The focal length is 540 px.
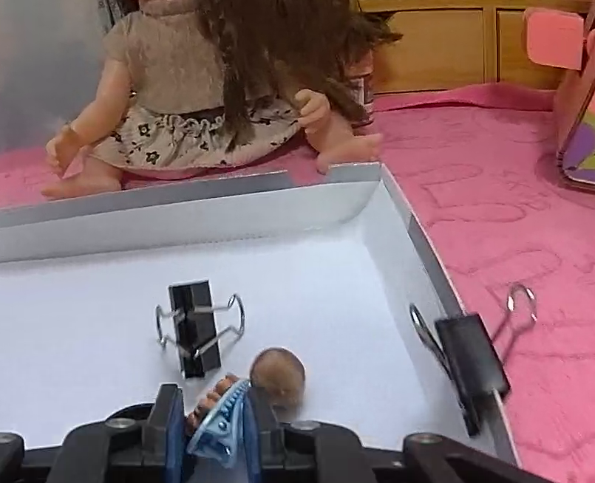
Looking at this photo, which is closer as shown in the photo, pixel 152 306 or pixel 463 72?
pixel 152 306

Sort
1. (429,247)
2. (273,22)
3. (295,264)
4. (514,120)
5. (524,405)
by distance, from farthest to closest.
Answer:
(514,120) > (273,22) > (295,264) > (429,247) > (524,405)

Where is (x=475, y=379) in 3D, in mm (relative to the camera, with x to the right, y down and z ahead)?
(51, 38, 147)

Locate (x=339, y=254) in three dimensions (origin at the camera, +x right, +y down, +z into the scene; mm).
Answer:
(20, 6, 259)

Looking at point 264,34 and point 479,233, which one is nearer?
point 479,233

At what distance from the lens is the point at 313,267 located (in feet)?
0.832

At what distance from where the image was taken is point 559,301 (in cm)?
22.4

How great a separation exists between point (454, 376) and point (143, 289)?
153mm

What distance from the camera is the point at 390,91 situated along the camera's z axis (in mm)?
453

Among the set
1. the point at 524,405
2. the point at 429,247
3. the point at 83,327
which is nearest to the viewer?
the point at 524,405

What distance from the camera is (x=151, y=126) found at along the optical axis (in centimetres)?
37.5

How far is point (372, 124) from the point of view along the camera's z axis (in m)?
0.414

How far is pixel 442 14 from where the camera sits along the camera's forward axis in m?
0.421

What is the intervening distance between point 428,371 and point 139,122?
0.913 ft

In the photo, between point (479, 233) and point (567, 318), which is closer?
point (567, 318)

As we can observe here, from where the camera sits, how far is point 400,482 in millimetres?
87

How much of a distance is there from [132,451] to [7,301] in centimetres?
19.6

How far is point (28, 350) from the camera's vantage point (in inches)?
8.56

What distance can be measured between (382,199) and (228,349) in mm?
104

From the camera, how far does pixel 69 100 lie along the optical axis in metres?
0.432

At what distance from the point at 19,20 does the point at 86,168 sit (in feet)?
0.609

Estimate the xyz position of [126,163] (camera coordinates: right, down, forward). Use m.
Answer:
(-0.115, -0.054, 0.358)

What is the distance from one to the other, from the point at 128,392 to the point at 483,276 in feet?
0.532
